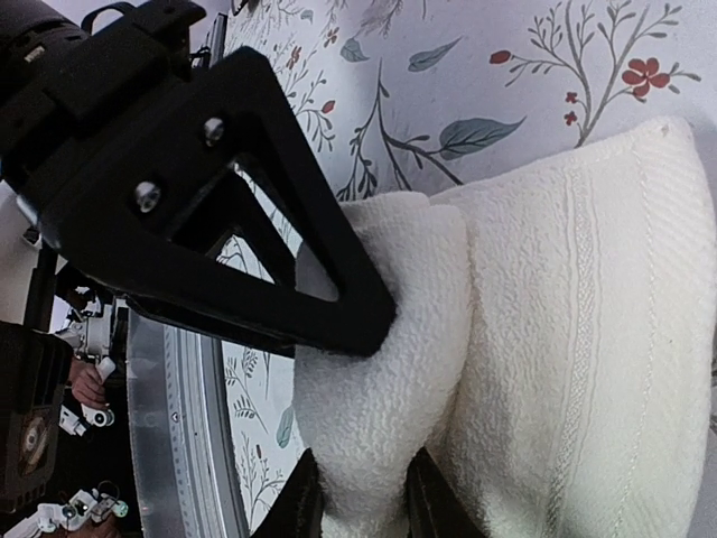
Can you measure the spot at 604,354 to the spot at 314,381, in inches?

2.7

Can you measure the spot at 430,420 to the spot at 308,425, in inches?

1.1

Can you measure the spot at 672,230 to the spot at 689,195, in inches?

0.4

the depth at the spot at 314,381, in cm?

8.9

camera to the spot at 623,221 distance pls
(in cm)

7.2

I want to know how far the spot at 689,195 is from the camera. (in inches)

2.4

